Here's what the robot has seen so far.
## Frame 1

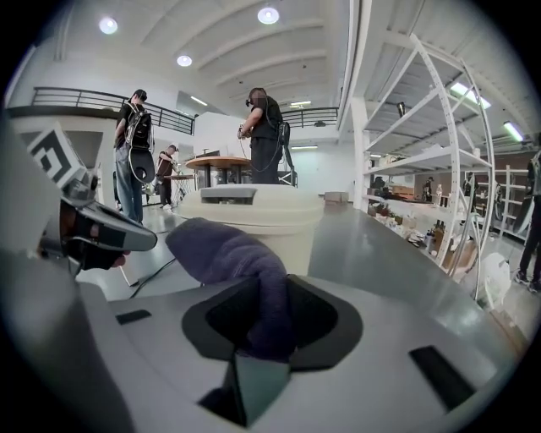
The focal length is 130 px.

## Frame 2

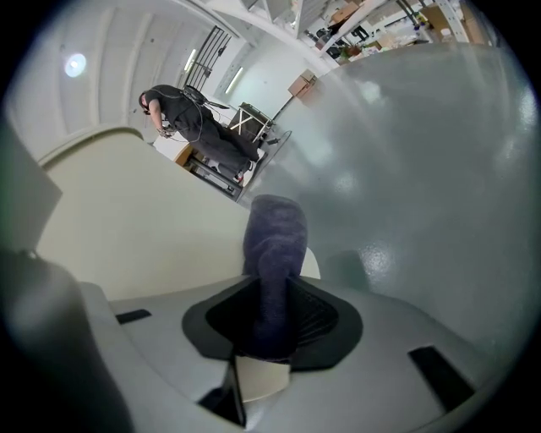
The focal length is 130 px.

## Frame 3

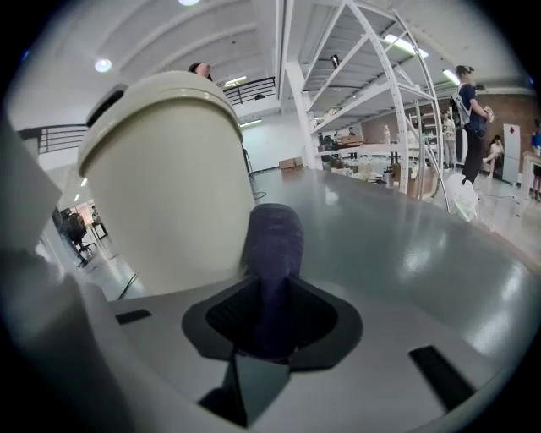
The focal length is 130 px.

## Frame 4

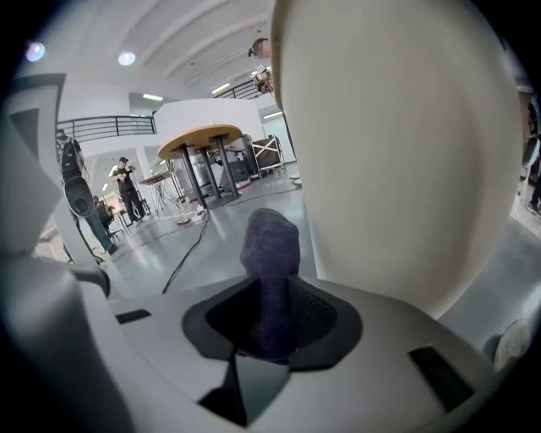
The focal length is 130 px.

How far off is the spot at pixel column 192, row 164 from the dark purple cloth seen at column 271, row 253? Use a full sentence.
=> The straight-line distance between the dark purple cloth seen at column 271, row 253 and the spot at pixel column 192, row 164 is 2.62 m.
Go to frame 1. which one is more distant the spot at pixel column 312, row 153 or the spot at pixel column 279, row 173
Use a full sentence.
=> Of the spot at pixel column 312, row 153 and the spot at pixel column 279, row 173, the one with the larger depth is the spot at pixel column 312, row 153.
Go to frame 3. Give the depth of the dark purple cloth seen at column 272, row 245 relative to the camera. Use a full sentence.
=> The estimated depth of the dark purple cloth seen at column 272, row 245 from the camera is 0.11 m.
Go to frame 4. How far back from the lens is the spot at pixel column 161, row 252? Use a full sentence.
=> The distance from the camera to the spot at pixel column 161, row 252 is 0.62 m.
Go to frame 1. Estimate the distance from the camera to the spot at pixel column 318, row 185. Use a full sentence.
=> The camera is separated from the spot at pixel column 318, row 185 by 5.47 m.
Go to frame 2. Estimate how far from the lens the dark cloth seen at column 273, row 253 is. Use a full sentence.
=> The distance from the camera to the dark cloth seen at column 273, row 253 is 0.11 m.
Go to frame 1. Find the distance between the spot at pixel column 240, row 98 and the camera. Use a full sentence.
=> In camera coordinates, the spot at pixel column 240, row 98 has a depth of 5.67 m.
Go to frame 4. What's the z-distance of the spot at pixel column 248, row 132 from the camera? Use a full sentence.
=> The distance between the lens and the spot at pixel column 248, row 132 is 3.01 m.
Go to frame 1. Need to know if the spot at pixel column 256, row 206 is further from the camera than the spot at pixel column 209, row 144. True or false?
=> False.
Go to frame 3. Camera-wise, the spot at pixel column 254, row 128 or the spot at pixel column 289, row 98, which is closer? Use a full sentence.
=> Depth-wise, of the spot at pixel column 254, row 128 and the spot at pixel column 289, row 98, the nearer is the spot at pixel column 289, row 98.
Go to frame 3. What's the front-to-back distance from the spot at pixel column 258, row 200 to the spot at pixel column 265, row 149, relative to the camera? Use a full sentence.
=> The spot at pixel column 265, row 149 sits deeper in the scene than the spot at pixel column 258, row 200, by 4.05 m.
